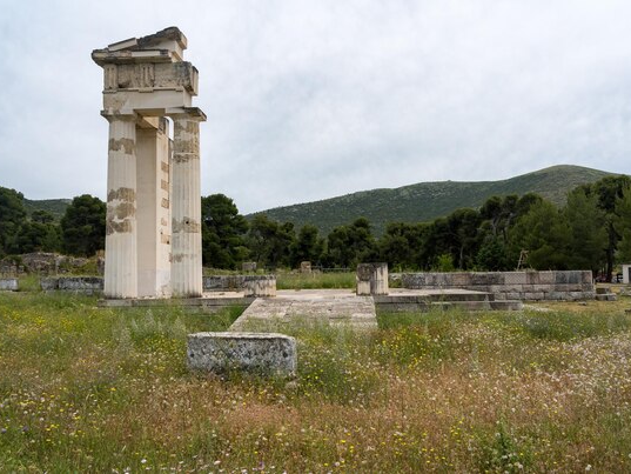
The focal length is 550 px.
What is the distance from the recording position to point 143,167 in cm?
1605

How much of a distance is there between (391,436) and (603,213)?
45355 mm

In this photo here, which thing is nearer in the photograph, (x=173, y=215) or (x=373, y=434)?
(x=373, y=434)

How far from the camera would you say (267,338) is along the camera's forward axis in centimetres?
699

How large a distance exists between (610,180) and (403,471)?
52.1 m

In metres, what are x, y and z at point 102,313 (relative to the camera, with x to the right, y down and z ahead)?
(-4.84, 1.74, 12.61)

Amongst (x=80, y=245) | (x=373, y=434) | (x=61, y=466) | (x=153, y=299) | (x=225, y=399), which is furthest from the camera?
(x=80, y=245)

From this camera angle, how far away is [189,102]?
48.4 ft

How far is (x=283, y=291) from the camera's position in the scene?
17.6 meters

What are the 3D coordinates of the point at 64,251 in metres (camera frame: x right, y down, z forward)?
(-22.55, 1.27, 49.78)

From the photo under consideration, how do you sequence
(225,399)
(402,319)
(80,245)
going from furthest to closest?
1. (80,245)
2. (402,319)
3. (225,399)

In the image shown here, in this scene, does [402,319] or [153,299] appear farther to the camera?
[153,299]

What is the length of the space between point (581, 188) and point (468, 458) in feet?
152

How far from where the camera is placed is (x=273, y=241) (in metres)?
58.2

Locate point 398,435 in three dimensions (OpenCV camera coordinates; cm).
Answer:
(74, 175, 480)

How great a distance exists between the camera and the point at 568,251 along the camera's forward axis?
135 feet

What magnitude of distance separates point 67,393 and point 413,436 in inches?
151

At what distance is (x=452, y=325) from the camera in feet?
32.7

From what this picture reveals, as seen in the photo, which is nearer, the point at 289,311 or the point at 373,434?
the point at 373,434

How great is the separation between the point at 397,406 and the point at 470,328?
4.50 metres

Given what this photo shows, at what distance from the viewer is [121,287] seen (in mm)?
14459

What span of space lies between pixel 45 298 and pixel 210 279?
558 cm

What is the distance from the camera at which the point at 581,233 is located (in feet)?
135
